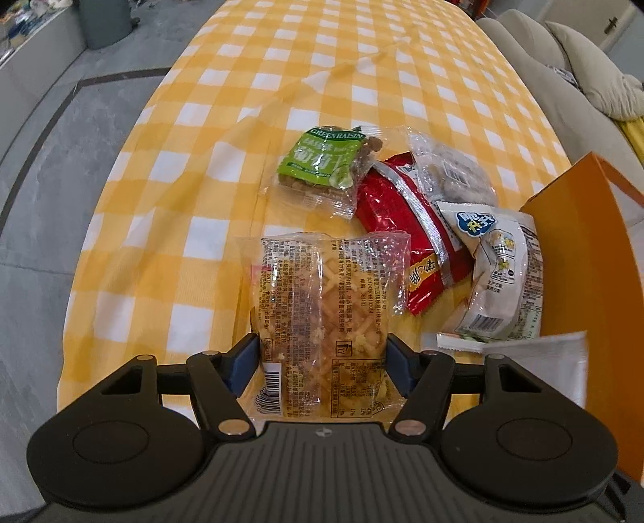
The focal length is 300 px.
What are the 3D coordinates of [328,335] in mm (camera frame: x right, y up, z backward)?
(2, -27, -124)

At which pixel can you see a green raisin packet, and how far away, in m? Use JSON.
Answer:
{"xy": [322, 160], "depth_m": 0.187}

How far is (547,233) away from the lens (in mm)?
198

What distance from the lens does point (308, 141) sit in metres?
0.20

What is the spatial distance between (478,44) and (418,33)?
18.6cm

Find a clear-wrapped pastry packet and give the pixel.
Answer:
(322,305)

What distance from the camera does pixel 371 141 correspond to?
0.635 ft

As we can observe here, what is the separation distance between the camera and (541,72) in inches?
21.40

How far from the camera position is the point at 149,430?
54mm

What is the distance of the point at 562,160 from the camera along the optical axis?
32.5 cm

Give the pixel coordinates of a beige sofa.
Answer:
[595, 81]

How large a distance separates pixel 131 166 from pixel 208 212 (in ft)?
0.28

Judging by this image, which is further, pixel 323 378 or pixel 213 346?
pixel 213 346

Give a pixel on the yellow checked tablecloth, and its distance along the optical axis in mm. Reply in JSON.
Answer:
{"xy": [281, 81], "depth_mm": 252}

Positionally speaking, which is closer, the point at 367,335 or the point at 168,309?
the point at 367,335

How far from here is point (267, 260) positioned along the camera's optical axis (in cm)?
13.4

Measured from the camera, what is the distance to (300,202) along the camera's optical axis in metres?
0.20

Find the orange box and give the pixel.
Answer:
[583,241]

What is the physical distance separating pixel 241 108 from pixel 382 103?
138 mm

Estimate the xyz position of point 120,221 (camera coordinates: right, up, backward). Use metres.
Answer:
(-0.142, 0.034, -0.176)

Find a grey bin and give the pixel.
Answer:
(107, 24)

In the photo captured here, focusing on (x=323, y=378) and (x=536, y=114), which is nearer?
(x=323, y=378)

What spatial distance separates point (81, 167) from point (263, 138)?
0.75 meters
